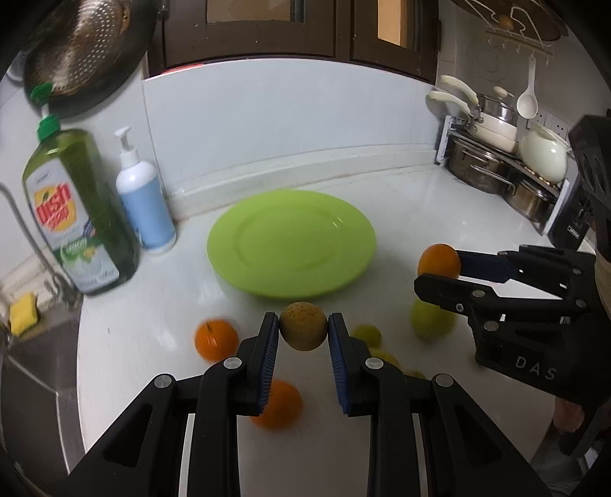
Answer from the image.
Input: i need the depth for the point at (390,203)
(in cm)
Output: Relative to the camera, the point at (390,203) sits at a depth of 40.5 centimetres.
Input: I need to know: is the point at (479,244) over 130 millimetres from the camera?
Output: yes
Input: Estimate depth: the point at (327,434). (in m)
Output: The point at (327,434) is at a depth of 0.149 metres.
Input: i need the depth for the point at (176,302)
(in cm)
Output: In this image, the depth of the point at (176,302) is roughly 24.2 centimetres.
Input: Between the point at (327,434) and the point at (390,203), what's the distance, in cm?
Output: Between the point at (327,434) and the point at (390,203), the distance is 38.1 centimetres.
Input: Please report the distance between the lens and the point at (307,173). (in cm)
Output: The distance between the lens and the point at (307,173) is 43.6 centimetres.
